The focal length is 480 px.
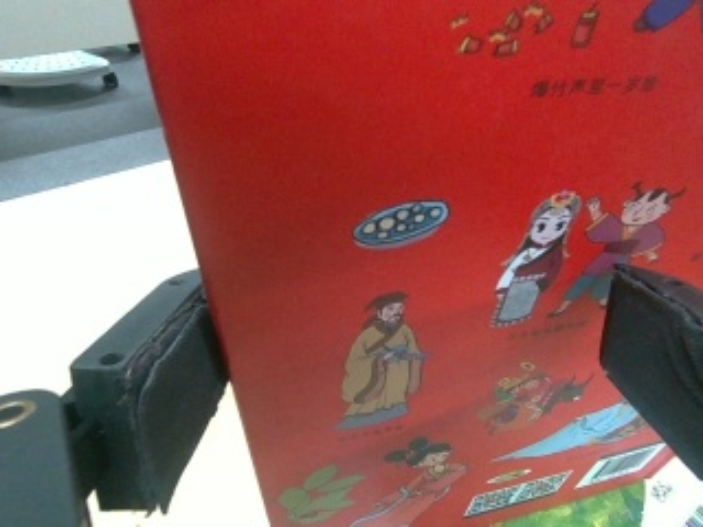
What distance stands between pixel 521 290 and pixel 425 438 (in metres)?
0.061

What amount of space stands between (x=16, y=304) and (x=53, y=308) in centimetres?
2.3

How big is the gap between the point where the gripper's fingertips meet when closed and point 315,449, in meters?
0.043

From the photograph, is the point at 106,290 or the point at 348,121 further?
the point at 106,290

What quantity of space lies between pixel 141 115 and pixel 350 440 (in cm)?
177.6

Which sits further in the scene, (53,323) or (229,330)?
(53,323)

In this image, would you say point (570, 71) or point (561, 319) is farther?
point (561, 319)

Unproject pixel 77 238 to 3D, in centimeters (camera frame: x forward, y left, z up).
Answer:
(34.0, 19.2, 1.8)

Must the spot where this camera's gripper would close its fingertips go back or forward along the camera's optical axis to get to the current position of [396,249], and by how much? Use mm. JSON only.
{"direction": "back", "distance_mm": 36}

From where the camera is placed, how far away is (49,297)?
0.985 ft

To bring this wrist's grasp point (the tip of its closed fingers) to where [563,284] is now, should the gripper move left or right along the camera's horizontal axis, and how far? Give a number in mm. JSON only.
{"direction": "right", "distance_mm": 30}

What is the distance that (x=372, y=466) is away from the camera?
137 millimetres

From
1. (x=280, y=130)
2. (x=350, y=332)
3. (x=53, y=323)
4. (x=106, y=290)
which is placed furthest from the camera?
(x=106, y=290)

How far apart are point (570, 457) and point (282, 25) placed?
7.39 inches

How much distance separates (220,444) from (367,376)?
172 mm

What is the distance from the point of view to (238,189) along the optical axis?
0.064 m

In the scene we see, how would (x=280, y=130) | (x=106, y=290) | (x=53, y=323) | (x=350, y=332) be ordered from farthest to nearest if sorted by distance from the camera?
1. (x=106, y=290)
2. (x=53, y=323)
3. (x=350, y=332)
4. (x=280, y=130)

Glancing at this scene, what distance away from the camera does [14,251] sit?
327 mm

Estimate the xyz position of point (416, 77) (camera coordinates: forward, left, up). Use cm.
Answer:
(6.0, -0.8, 2.3)

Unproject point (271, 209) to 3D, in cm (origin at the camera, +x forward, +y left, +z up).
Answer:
(6.7, 1.1, 0.8)

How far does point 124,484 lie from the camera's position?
6.8 cm

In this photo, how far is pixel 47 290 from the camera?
0.304m

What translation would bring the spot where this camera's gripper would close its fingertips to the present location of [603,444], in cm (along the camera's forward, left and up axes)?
(6.9, -8.5, -6.3)

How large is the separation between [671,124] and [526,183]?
0.085ft

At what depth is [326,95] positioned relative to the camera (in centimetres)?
5.8

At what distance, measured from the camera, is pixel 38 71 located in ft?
5.218

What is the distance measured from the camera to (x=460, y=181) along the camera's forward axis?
0.237 feet
